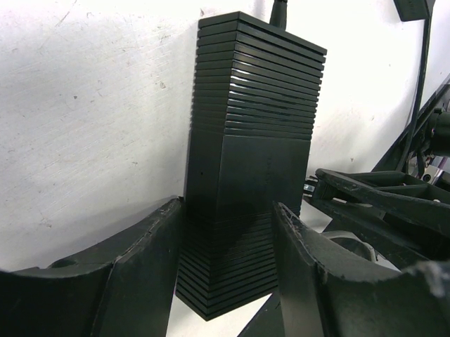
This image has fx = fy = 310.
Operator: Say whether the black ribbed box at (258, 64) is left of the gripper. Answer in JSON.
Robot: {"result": false}
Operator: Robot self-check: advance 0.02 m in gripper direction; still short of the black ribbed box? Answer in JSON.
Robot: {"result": true}
